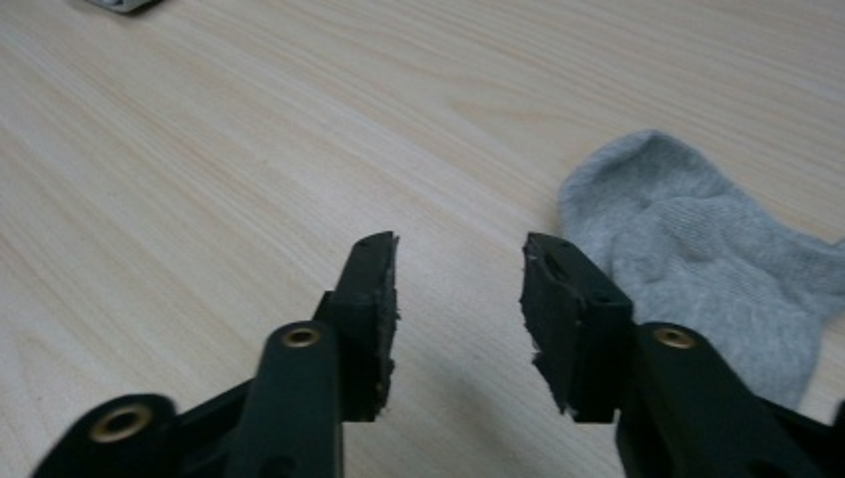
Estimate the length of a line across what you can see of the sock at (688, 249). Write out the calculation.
Actual size ~ 9.5 cm
Opposite edges: (570, 176), (821, 331)
Size in the image = sqrt((821 - 570)**2 + (331 - 176)**2) = 295 px
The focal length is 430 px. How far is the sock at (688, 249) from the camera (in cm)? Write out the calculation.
Distance from the camera = focal length * actual size / size in the image = 430 * 9.5 / 295 = 13.8 cm
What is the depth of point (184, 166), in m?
0.179
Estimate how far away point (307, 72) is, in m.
0.215
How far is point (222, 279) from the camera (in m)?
0.150
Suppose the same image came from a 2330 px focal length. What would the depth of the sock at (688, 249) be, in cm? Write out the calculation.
Distance from the camera = focal length * actual size / size in the image = 2330 * 9.5 / 295 = 75.0 cm
